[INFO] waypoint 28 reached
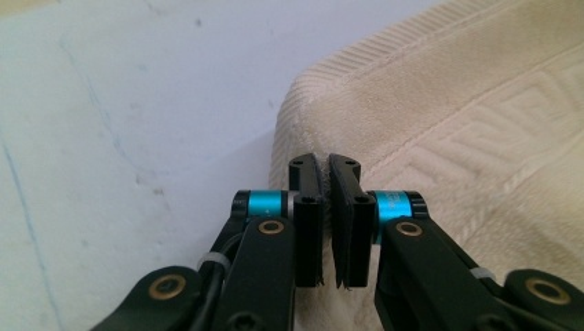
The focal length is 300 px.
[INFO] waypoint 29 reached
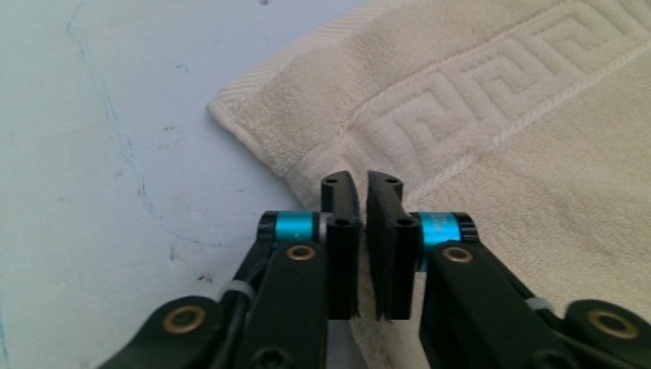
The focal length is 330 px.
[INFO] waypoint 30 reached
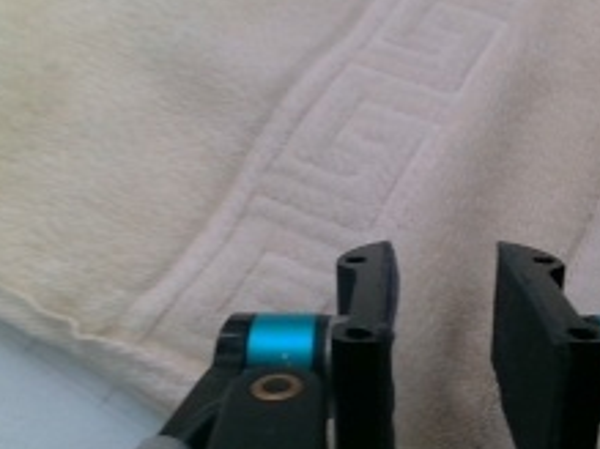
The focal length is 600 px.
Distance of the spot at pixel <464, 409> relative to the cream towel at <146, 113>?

approximately 0.120 metres

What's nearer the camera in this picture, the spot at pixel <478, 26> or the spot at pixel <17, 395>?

the spot at pixel <17, 395>

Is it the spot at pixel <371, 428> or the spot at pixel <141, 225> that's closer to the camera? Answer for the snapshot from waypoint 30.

the spot at pixel <371, 428>

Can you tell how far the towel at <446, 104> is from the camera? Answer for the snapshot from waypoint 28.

approximately 0.184 metres

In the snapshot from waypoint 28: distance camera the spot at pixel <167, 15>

approximately 0.235 metres

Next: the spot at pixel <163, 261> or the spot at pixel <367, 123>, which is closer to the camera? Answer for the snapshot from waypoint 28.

the spot at pixel <163, 261>

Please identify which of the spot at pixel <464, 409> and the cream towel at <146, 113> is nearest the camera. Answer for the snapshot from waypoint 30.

the spot at pixel <464, 409>

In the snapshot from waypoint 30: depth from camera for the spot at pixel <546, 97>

approximately 0.166 metres

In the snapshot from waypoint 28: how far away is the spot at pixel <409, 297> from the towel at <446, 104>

approximately 0.157 metres

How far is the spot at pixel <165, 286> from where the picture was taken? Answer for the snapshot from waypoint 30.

approximately 0.149 metres

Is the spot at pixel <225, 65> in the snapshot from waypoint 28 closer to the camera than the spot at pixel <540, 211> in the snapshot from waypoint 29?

no

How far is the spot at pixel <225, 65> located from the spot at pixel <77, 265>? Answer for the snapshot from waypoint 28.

approximately 0.146 metres

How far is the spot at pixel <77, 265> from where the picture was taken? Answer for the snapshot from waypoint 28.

approximately 0.141 metres

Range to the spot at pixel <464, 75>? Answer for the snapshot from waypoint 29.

approximately 0.150 metres

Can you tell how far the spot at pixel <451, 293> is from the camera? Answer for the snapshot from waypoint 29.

approximately 0.061 metres

